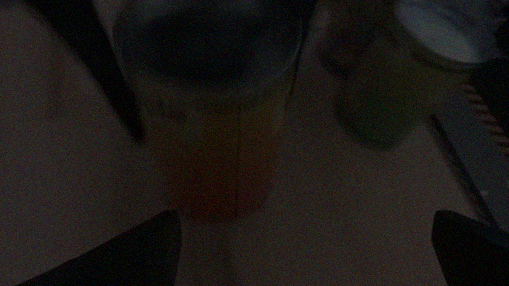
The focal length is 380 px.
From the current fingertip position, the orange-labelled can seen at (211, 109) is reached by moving 3.4 cm to the left, 2.4 cm up and 3.9 cm forward.
